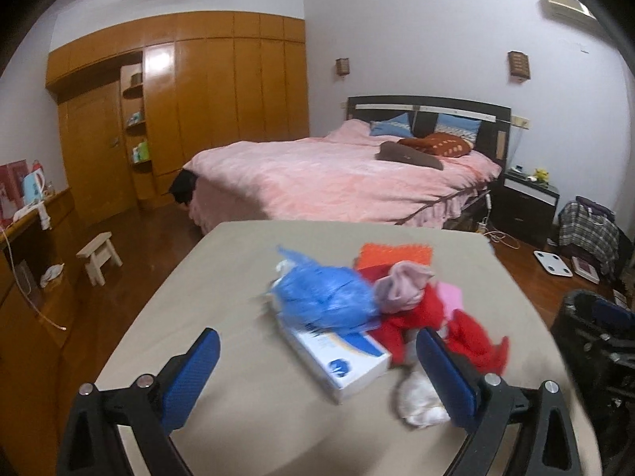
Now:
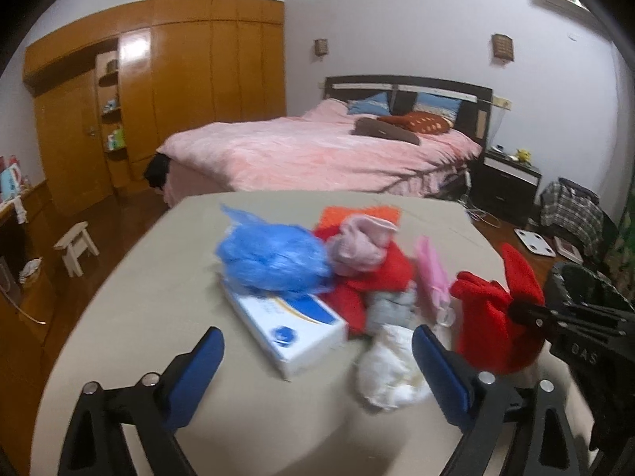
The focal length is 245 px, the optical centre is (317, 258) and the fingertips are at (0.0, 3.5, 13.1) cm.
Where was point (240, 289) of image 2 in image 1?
[297, 325]
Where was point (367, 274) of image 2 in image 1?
[407, 312]
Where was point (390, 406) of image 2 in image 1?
[425, 424]
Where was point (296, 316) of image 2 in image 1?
[347, 350]
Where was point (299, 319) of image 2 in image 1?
[350, 352]
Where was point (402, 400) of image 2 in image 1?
[435, 419]
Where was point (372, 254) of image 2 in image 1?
[414, 296]
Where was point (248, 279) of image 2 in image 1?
[307, 317]
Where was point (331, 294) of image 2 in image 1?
[377, 330]
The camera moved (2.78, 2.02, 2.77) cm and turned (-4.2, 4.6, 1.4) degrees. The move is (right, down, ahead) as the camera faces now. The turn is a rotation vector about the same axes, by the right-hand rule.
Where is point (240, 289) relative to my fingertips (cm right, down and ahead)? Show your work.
Match in image 1: (297, 325)
Lens distortion: small
Corrected for the turn = (297, 325) rotated by (4.2, -4.6, -1.4) degrees = (279, 307)
Shift in x = 279 - 240 = 39 px
Pixels from centre = 279 - 317 = -38 px
Depth = (focal length * move right - pixels from centre * move ahead) / shift = (245 * 2.78 - (-38) * 2.77) / 39 = (681.1 - (-105.26)) / 39 = 786.36 / 39 = 20.2 cm
Right of the camera ≈ -6.7 cm
Down from the camera ≈ 2.6 cm
Offset = (right, down, depth) - fingertips = (-6.7, 2.6, 20.2) - (0.0, 3.5, 13.1) = (-6.7, -0.9, 7.1) cm
Would closing now pinch that exact spot? no
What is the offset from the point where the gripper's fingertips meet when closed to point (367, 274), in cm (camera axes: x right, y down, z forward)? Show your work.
Match in image 1: (407, 312)
Lens distortion: too large to triangulate
Depth by eye ≈ 20.1 cm
Right of the camera = (x - centre x) * depth / focal length = (367 - 317) * 20.1 / 245 = 4.1 cm
Down from the camera = (y - centre y) * depth / focal length = (274 - 258) * 20.1 / 245 = 1.3 cm
Offset = (right, down, depth) - fingertips = (4.1, 1.3, 20.1) - (0.0, 3.5, 13.1) = (4.1, -2.2, 7.0) cm
Would closing now pinch that exact spot? no
